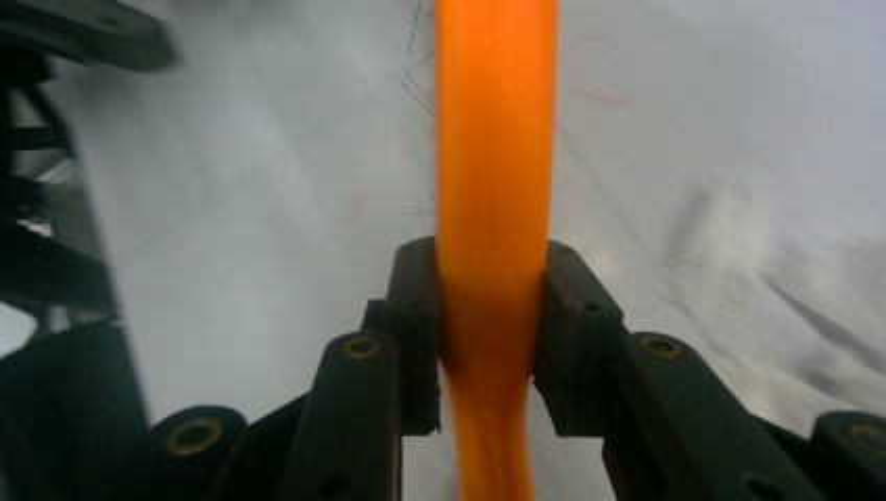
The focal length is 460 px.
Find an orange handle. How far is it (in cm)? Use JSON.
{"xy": [496, 34], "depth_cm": 7.8}
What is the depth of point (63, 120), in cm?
22.9
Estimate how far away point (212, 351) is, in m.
0.18
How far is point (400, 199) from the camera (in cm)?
17.3
